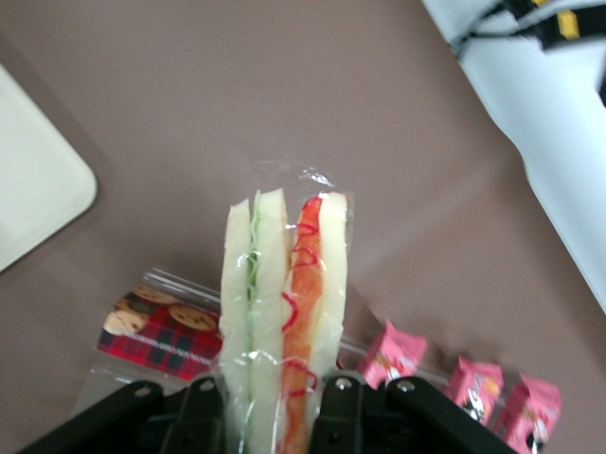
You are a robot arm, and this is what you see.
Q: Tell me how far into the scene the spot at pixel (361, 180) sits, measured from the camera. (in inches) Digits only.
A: 17.9
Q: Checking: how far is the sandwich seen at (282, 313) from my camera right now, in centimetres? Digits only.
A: 12.5
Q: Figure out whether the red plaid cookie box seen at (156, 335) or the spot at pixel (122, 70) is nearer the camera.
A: red plaid cookie box seen at (156, 335)
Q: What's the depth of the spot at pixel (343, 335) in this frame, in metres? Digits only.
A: 0.469
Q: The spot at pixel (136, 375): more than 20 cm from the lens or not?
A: Yes
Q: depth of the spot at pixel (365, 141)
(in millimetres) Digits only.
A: 454
